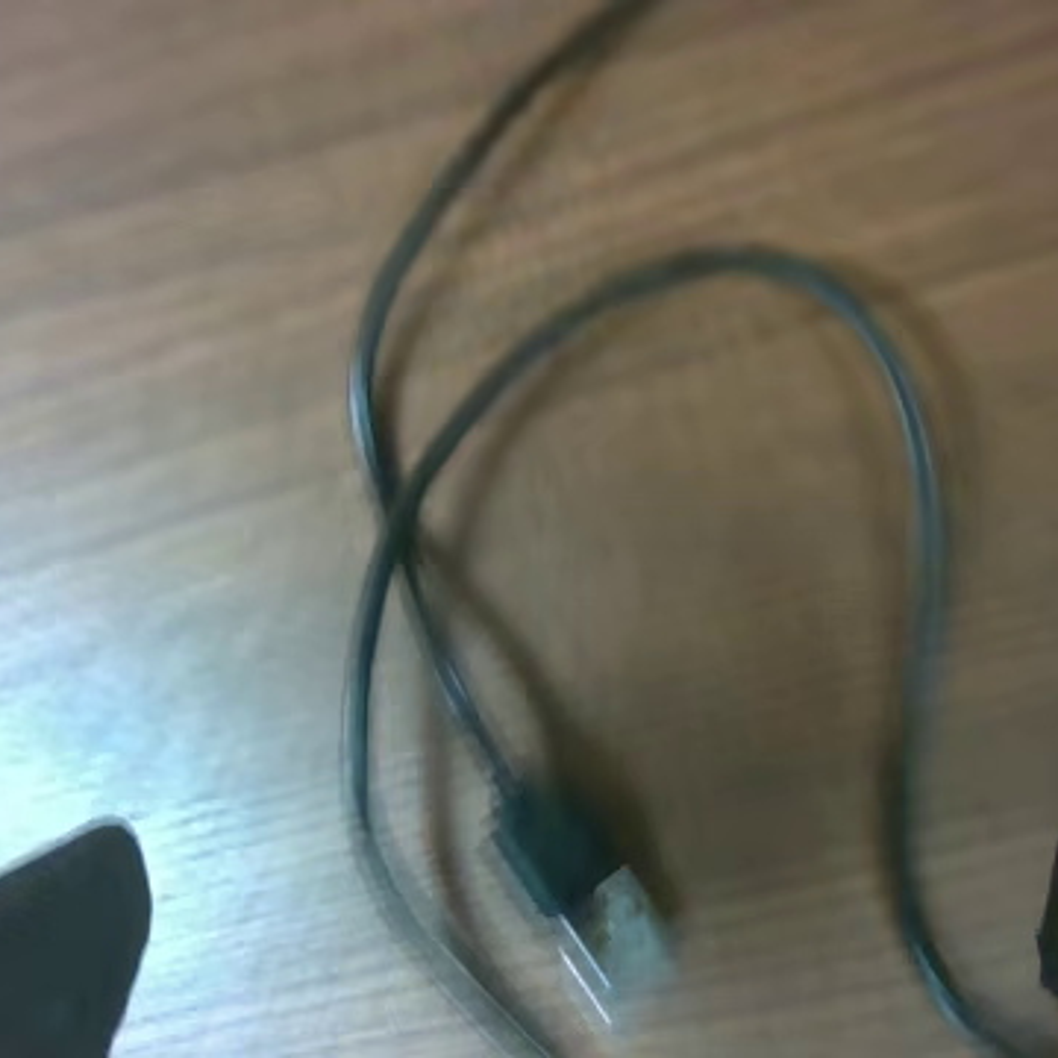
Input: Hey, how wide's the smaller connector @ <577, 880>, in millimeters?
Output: 13 mm
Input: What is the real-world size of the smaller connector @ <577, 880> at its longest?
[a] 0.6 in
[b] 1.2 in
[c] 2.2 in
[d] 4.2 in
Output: b
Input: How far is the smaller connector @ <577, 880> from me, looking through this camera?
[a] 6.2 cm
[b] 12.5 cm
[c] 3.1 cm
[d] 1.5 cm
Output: b
